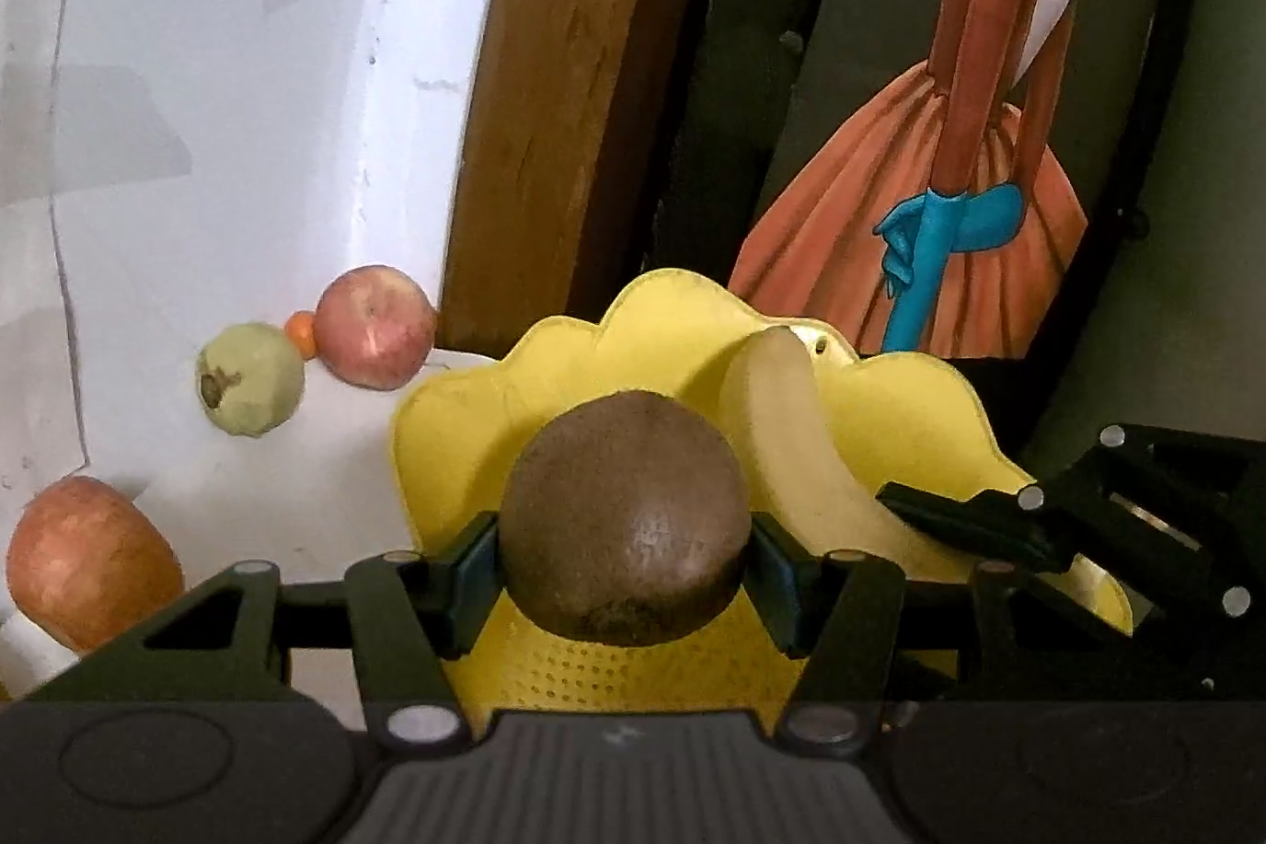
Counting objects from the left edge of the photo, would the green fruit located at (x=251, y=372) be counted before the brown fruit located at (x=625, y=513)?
Yes

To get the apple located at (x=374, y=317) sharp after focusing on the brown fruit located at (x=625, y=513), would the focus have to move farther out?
Yes

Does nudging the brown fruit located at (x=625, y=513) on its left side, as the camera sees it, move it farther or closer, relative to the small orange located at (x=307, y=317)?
Farther

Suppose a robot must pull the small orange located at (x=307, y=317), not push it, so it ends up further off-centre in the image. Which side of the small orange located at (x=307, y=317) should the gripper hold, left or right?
Left

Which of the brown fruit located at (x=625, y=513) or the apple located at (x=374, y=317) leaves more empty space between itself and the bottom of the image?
The apple

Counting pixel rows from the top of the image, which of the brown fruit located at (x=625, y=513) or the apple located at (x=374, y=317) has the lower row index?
The apple

